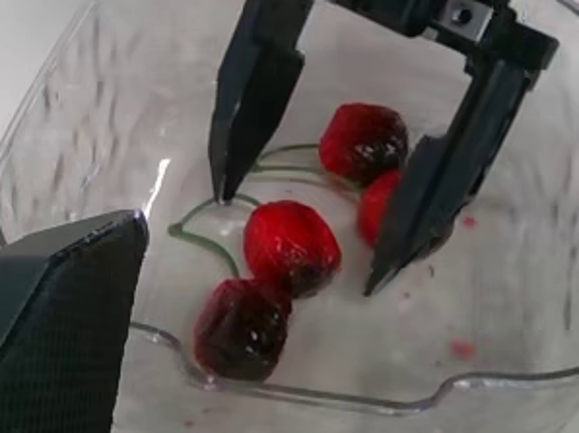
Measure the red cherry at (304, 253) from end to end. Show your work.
Actual span ≈ 3.1 cm
Edge pixels: (248, 223), (337, 271)
Span in the image = √((337 − 248)² + (271 − 223)²) = 101 px
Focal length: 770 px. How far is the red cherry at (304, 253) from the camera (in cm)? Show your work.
Distance = focal length × actual span ÷ span in the image = 770 × 3.1 ÷ 101 = 23.6 cm
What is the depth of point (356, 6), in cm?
19.9
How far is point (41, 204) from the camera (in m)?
0.240
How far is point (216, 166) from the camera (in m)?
0.246
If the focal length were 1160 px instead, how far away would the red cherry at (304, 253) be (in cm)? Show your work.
Distance = focal length × actual span ÷ span in the image = 1160 × 3.1 ÷ 101 = 35.6 cm
